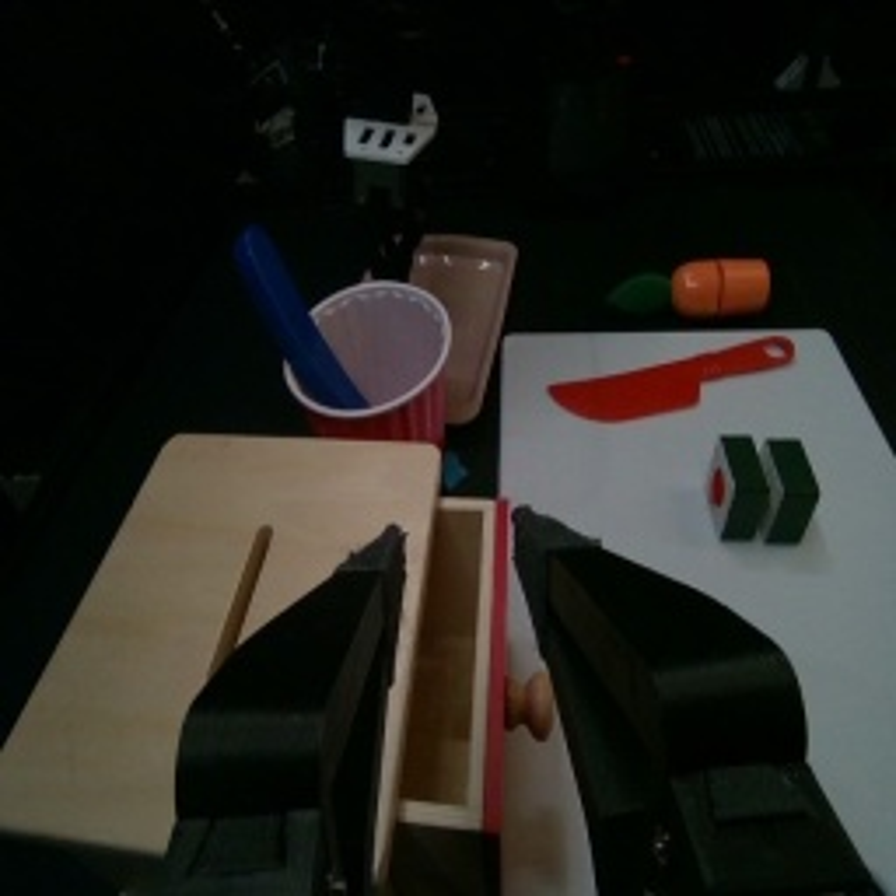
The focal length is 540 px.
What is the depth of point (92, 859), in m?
0.19
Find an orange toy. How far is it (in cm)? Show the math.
Position in the image: (719, 281)
Opposite edges: (673, 288), (768, 288)
Size in the image = 768 - 673 = 95 px
True size ≈ 7.5 cm
Depth = focal length × true size / size in the image = 540 × 7.5 / 95 = 42.6 cm
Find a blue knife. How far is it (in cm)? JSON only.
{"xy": [274, 299], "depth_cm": 29.4}
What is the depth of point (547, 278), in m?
0.52
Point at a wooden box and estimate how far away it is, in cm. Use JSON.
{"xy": [211, 596], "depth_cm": 22.2}
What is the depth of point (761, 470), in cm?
31.6
